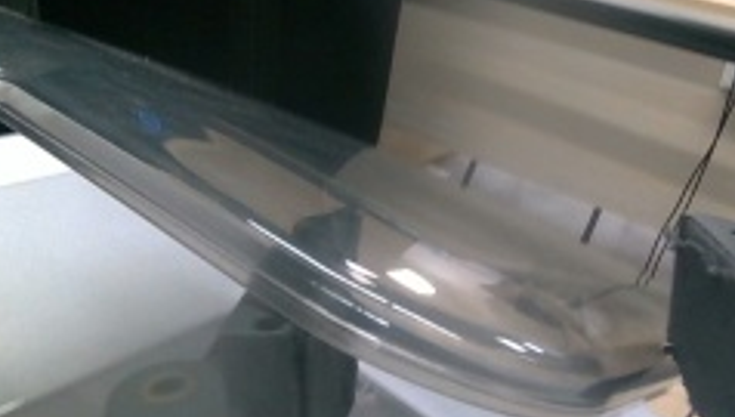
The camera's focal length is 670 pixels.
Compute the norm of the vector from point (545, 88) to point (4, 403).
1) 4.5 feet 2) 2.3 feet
1
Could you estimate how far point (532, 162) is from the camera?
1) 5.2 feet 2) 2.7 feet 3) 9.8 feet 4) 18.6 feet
1
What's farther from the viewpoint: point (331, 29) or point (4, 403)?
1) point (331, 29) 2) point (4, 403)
1
